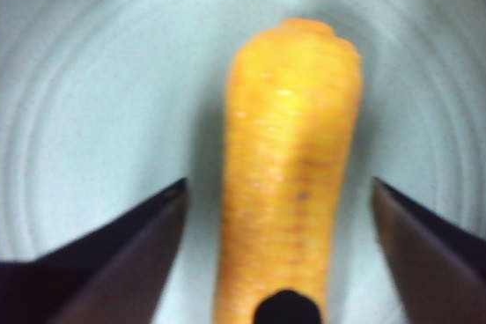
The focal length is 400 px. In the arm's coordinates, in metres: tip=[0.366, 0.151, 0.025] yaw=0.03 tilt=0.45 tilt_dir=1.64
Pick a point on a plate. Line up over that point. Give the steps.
Plate: at (128, 4)
Spot straight below the gripper: (280, 188)
Offset right in the image ≈ -0.055 m
Offset up in the image ≈ 0.064 m
Image right, in the arm's axes = (cos(yaw), sin(yaw)) = (cos(0.03), sin(0.03)) = (1.000, 0.030)
Image up, in the arm's axes = (-sin(yaw), cos(yaw)) = (-0.030, 1.000)
Move = offset right * image right + offset up * image up = -0.055 * (1.000, 0.030) + 0.064 * (-0.030, 1.000) = (-0.057, 0.062) m
Goal = tip + move = (0.366, 0.151) + (-0.057, 0.062) = (0.309, 0.213) m
Distance to move = sqrt((-0.057)^2 + 0.062^2) = 0.084 m
Lined up already (within 0.02 m)? 0.084 >= 0.02, so no
